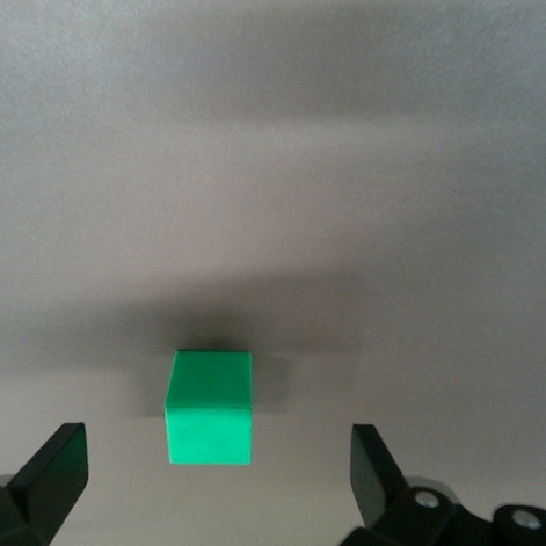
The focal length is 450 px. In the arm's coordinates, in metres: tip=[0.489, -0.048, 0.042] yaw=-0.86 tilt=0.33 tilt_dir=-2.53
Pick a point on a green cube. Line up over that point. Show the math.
Green cube: pixel (209, 407)
Where the gripper would land: (222, 430)
Gap right in the image ≈ -0.006 m
Gap up in the image ≈ 0.010 m
Image right, in the arm's axes = (cos(yaw), sin(yaw)) = (cos(-0.86), sin(-0.86)) = (0.652, -0.758)
Image up, in the arm's axes = (-sin(yaw), cos(yaw)) = (0.758, 0.652)
Move = gap right × image right + gap up × image up = -0.006 × (0.652, -0.758) + 0.010 × (0.758, 0.652) = (0.004, 0.011) m
New position = tip + move = (0.489, -0.048) + (0.004, 0.011) = (0.493, -0.037) m
Distance to move = √(0.004² + 0.011²) = 0.012 m
Lined up to begin with (within 0.02 m)? 0.012 < 0.02, so yes
